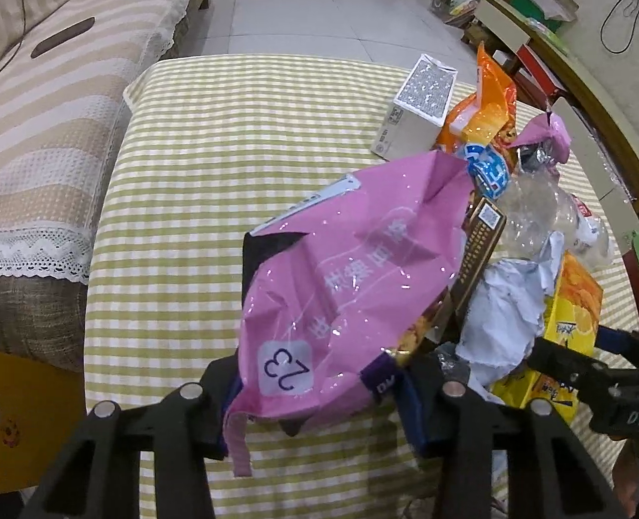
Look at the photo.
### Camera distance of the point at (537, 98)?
103.0 cm

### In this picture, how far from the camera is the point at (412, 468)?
13.5 cm

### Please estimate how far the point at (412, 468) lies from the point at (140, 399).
15.0 cm

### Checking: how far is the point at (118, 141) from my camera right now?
30.8 cm

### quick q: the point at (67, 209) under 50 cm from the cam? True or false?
true

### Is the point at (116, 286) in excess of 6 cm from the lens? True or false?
true

